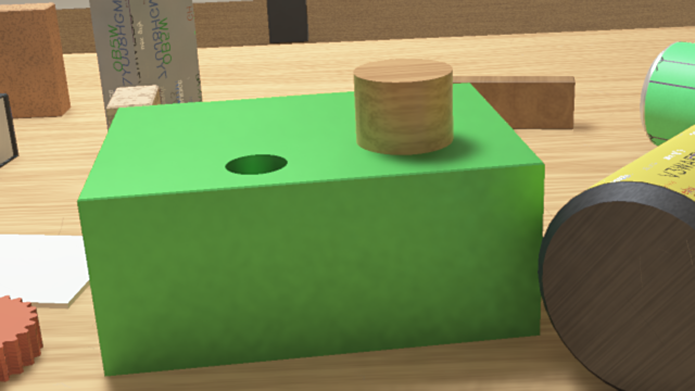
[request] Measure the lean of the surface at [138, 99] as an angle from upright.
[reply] ~89°
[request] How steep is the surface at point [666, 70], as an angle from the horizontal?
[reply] ~49°
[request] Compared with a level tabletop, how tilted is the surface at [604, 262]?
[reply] ~90°
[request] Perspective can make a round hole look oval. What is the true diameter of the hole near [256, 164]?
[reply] ~2.0 cm
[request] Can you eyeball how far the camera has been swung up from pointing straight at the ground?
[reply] ~69°
